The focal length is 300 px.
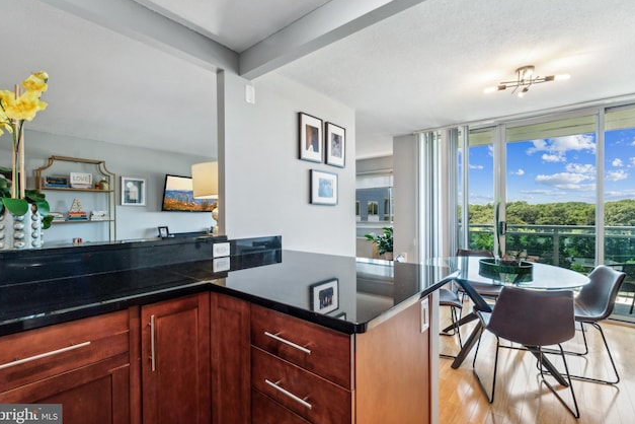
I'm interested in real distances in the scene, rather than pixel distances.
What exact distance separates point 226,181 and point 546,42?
2.26 m

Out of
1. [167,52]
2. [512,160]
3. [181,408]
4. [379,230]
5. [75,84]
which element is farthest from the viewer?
[379,230]

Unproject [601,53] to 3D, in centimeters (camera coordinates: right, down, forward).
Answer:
(198, -111, 210)

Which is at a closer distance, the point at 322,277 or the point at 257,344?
the point at 257,344

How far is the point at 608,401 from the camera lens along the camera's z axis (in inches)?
71.9

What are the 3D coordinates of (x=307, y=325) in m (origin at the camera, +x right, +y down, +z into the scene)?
(-0.03, 0.35, 0.94)

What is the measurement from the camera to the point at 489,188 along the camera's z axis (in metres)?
3.87

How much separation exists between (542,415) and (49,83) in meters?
4.16

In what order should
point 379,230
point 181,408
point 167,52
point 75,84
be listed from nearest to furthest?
point 181,408
point 167,52
point 75,84
point 379,230

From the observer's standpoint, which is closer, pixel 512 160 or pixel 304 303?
pixel 304 303

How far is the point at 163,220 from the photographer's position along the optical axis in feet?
16.8

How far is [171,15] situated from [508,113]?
3.49 meters

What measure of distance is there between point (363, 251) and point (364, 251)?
30mm

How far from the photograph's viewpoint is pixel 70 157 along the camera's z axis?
399cm

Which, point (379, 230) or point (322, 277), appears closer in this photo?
point (322, 277)

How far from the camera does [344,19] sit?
149 centimetres

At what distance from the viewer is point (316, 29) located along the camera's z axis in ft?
5.28

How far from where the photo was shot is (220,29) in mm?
1771

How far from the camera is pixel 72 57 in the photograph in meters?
2.02

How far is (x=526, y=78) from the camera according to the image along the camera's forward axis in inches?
97.2

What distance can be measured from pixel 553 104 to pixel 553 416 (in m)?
2.95

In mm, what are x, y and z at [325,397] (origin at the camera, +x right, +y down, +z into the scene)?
(24, 550, 896)

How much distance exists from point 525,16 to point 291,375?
7.11 feet
